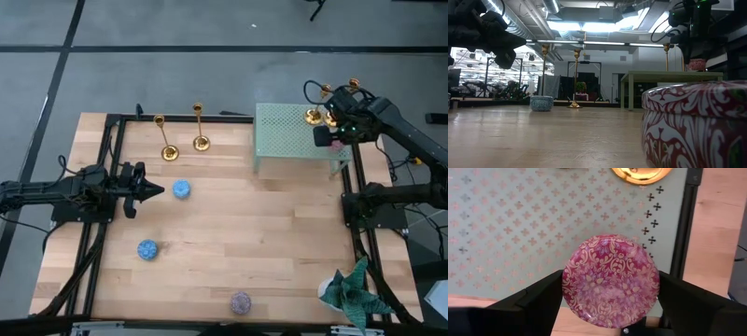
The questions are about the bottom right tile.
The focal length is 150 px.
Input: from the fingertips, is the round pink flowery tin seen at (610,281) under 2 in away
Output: Yes
